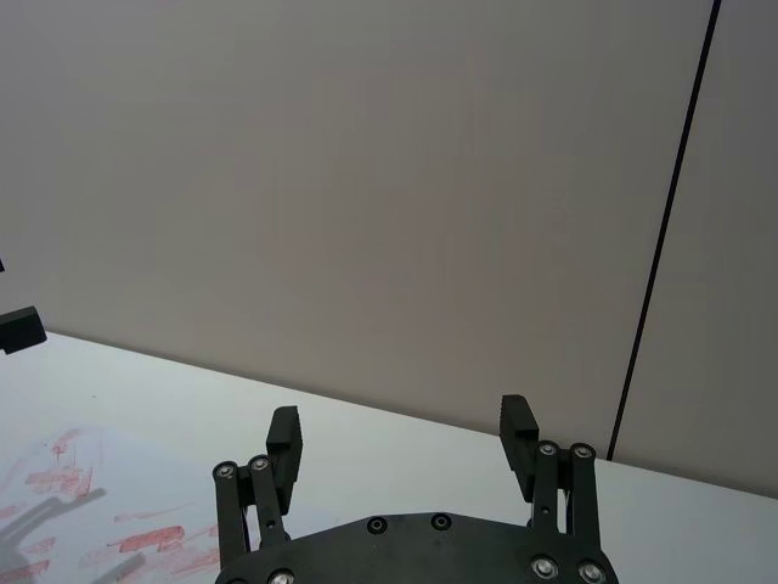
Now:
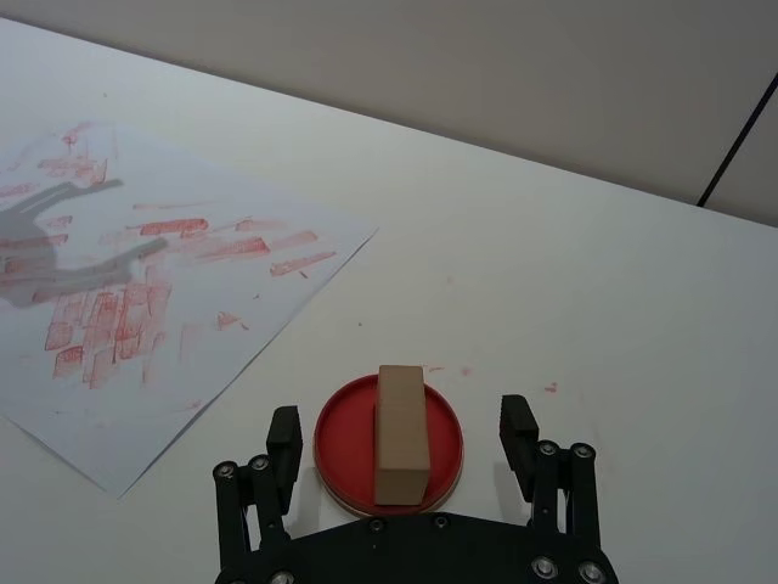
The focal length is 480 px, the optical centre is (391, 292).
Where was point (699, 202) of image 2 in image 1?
[608, 456]
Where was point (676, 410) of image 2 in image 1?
out of view
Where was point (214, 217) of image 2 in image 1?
[190, 523]
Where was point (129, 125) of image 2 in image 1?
[114, 427]
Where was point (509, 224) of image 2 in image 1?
[451, 500]
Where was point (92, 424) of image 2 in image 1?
out of view
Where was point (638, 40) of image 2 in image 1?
[527, 341]
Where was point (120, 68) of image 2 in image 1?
[109, 367]
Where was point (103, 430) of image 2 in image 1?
out of view
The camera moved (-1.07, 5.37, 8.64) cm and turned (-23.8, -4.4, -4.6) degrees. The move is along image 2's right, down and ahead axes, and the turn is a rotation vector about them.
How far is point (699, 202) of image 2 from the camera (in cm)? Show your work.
Match in image 1: (608, 456)
Lens distortion: small
With the camera's turn undone = (608, 456) rotated by (23.8, 4.4, 4.6) degrees = (634, 271)
Shift in y = 271 - 202 = 69 px
Pixels from centre = 271 - 292 = -21 px
Depth = (focal length × move down - pixels from centre × move ahead) / shift = (480 × 5.37 - (-21) × 8.64) / 69 = (2577.6 - (-181.44)) / 69 = 2759.04 / 69 = 40.0 cm
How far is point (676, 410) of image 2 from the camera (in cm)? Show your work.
Match in image 1: out of view, so can't triangulate
Estimated depth ≈ 23.9 cm
